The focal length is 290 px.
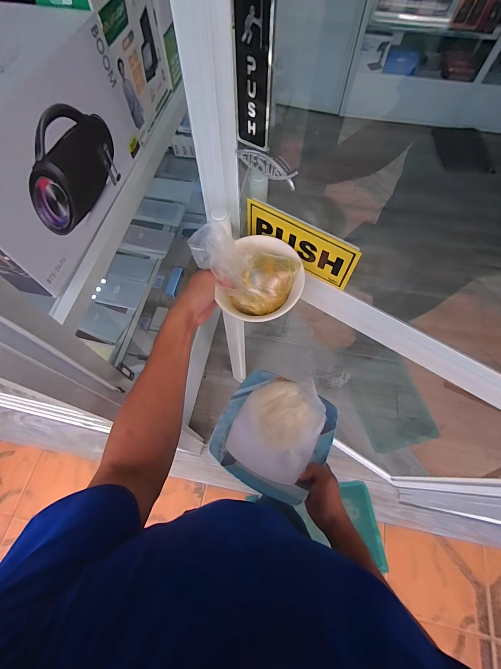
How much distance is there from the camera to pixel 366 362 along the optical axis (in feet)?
5.04

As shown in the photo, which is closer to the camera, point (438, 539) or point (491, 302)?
point (438, 539)

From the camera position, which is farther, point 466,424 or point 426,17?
point 426,17

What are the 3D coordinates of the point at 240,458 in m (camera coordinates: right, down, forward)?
(-0.019, 0.231, 0.552)

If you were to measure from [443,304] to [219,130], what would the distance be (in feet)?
5.41

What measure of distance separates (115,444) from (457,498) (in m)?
1.32

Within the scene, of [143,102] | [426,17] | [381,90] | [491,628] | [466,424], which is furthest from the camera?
[381,90]

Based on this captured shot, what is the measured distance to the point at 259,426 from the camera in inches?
21.74

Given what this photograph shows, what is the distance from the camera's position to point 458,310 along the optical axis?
1.60 metres

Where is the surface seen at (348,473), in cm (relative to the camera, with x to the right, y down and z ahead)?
(44.3, 62.8, 133.3)

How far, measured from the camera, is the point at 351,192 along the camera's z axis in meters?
2.00

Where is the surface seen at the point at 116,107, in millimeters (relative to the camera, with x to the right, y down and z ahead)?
(-256, -434, 565)

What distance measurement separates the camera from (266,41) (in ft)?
0.97

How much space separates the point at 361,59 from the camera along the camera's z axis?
1.94 metres

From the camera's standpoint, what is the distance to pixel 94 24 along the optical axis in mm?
476

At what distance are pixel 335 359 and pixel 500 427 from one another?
0.84 meters

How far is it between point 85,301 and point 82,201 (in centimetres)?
17.6

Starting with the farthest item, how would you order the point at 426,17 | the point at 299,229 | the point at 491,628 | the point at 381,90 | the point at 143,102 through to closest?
the point at 381,90, the point at 426,17, the point at 491,628, the point at 143,102, the point at 299,229

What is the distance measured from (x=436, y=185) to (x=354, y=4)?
3.831 ft

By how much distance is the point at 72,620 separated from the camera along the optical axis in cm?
17.9

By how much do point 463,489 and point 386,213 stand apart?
1593 mm

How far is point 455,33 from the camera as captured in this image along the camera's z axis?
5.772 ft

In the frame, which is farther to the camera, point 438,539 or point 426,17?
point 426,17
